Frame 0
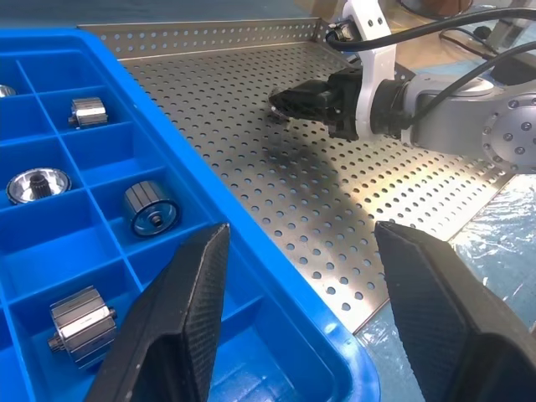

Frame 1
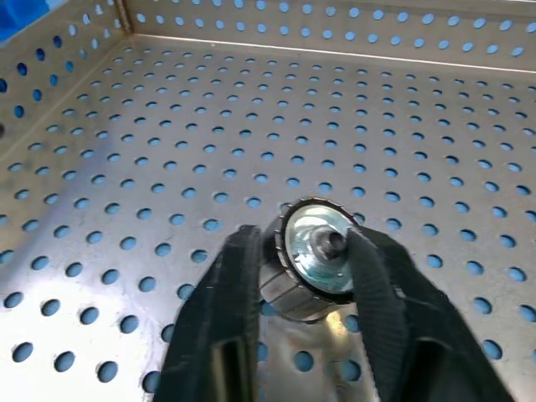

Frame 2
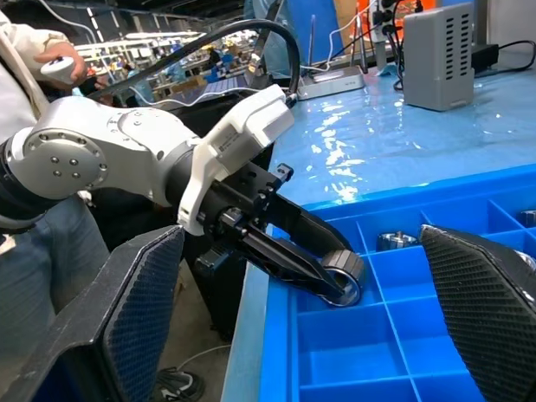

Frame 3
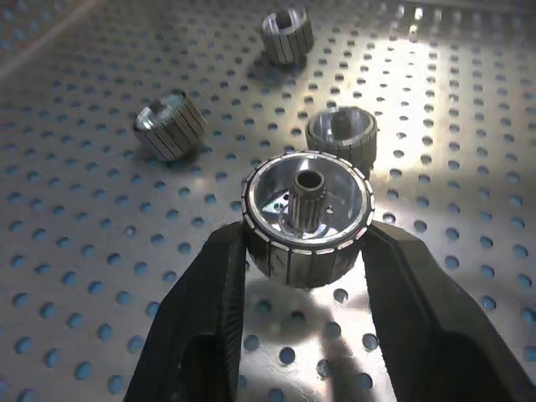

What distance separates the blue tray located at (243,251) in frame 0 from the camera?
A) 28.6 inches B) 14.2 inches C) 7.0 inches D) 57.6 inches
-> C)
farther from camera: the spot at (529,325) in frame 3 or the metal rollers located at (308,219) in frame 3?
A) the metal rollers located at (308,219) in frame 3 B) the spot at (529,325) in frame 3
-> B)
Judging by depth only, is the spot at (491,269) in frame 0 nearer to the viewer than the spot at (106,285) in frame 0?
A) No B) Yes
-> A)
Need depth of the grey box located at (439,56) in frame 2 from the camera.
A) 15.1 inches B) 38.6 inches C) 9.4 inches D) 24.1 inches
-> D)
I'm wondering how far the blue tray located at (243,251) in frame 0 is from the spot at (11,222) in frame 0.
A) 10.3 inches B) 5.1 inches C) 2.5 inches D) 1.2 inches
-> B)
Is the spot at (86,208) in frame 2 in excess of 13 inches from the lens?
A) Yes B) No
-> A)
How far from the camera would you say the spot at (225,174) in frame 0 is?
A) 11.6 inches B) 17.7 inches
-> A)
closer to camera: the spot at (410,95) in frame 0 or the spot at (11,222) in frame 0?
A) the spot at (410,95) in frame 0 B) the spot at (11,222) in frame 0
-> B)
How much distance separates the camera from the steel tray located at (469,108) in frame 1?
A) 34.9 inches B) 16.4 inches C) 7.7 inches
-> C)
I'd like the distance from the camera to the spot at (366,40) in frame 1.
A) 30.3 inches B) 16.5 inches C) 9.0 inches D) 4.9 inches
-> C)
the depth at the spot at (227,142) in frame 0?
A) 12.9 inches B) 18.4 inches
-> A)
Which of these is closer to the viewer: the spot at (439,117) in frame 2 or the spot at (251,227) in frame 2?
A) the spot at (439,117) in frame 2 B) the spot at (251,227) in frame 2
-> B)
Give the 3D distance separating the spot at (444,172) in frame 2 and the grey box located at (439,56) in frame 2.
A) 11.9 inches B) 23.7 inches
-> A)
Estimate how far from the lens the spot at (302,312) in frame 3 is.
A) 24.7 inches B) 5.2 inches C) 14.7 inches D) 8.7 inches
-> B)
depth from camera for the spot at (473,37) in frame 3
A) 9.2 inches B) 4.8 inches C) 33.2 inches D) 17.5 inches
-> A)
